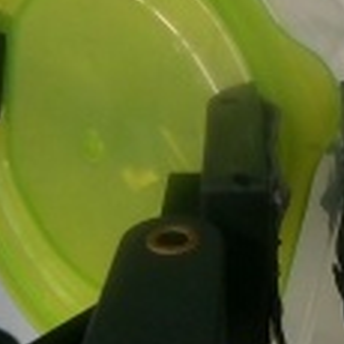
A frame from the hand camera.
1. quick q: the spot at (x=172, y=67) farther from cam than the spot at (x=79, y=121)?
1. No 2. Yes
1
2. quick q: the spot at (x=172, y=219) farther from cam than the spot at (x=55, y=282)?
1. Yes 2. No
2
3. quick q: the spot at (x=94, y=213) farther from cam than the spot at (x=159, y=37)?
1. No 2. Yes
2
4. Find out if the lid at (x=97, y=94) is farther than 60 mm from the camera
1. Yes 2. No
1
